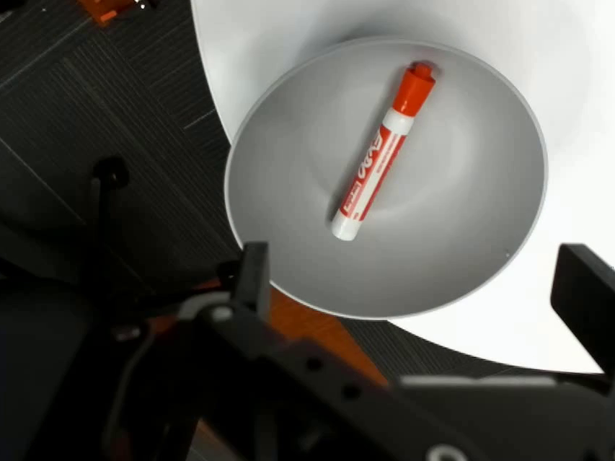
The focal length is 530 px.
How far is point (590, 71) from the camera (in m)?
0.312
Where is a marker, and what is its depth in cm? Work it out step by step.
Position in the image: (383, 151)
Edges: (341, 238), (426, 64)
Size in pixels = √((426 - 341)² + (238 - 64)²) = 194 px
Physical size ≈ 11.7 cm
Distance = focal length · physical size / size in pixels = 530 · 11.7 / 194 = 32.0 cm
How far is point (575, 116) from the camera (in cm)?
32.7
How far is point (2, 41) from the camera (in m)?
1.038
